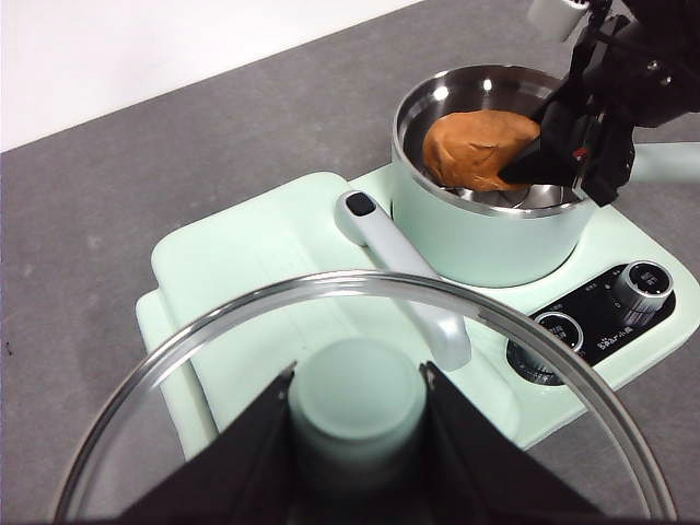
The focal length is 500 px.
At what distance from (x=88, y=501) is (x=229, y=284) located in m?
0.223

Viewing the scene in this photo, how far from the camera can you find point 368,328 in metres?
0.324

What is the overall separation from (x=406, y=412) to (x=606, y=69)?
10.78 inches

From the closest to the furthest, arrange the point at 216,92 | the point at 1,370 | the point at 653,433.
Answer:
the point at 653,433 < the point at 1,370 < the point at 216,92

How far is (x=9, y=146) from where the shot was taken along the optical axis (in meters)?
0.585

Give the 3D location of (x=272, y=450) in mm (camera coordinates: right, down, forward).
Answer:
(-15, 33, 87)

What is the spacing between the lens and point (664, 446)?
1.166ft

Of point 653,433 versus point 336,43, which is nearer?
point 653,433

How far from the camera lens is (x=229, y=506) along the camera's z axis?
0.228 ft

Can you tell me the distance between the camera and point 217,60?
25.47 inches

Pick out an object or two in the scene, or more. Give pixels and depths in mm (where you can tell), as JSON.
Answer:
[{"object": "steamer", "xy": [487, 235], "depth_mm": 328}, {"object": "glass lid", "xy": [219, 361]}]

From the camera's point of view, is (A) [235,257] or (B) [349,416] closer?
(B) [349,416]

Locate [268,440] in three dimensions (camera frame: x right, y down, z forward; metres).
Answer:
(-0.016, 0.031, 0.086)

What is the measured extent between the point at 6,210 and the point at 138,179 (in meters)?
0.138

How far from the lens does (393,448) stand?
0.098m

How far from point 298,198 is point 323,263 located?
0.228ft

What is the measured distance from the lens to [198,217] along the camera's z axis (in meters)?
0.510

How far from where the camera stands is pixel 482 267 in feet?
1.168
